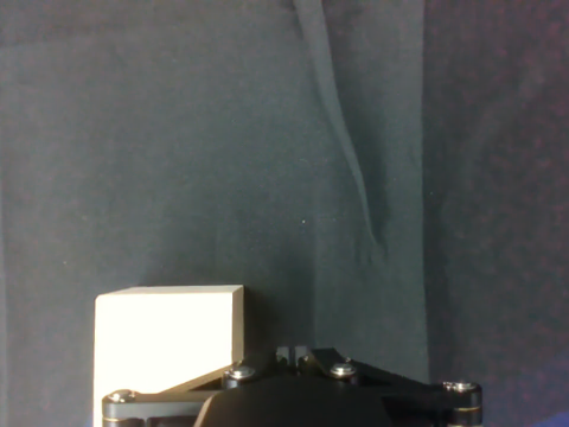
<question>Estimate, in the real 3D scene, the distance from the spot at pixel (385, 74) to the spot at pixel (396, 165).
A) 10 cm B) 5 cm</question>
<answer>B</answer>
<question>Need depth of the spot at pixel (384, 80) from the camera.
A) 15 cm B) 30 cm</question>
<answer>B</answer>
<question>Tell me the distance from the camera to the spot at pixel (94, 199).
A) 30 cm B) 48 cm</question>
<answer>A</answer>
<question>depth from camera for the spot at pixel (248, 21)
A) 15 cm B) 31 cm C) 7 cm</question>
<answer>B</answer>
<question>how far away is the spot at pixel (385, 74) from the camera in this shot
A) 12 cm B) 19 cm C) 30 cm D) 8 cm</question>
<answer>C</answer>
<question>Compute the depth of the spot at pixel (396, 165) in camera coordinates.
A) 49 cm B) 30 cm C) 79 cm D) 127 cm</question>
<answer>B</answer>
